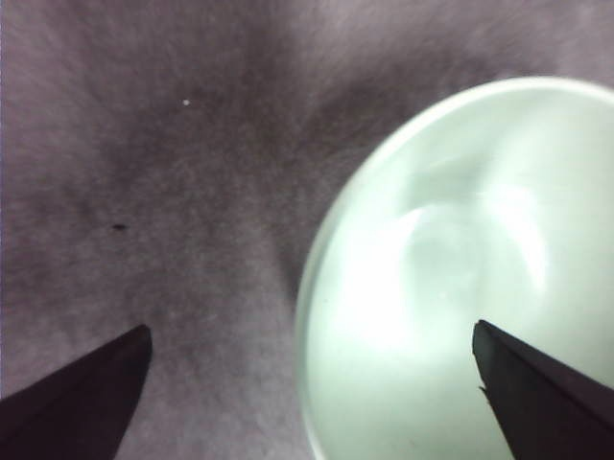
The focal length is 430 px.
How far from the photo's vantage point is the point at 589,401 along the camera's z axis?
7.9 centimetres

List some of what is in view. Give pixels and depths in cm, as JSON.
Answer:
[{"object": "bowl", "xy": [461, 268], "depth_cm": 17.1}]

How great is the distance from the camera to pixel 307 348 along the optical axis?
0.12m

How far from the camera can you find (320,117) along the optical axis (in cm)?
15.8

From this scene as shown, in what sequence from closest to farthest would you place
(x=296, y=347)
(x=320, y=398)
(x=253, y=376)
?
(x=296, y=347) < (x=320, y=398) < (x=253, y=376)

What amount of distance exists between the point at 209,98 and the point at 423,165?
0.08 meters

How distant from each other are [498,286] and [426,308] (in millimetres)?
31

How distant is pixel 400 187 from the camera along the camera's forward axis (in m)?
0.15

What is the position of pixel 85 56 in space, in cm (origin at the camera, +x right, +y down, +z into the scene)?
(-7.5, -5.7, 14.3)

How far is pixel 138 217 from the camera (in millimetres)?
148

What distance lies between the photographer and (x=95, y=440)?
0.317 ft

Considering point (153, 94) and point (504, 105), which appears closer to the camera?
point (504, 105)

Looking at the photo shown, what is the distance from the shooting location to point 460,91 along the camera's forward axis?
16.9 centimetres

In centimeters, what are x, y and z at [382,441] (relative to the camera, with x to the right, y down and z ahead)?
(2.3, 7.2, 14.9)

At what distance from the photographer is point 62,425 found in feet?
0.28

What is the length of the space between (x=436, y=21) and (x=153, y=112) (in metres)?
0.11

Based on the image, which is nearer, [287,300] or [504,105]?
[504,105]

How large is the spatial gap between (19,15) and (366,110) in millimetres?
119
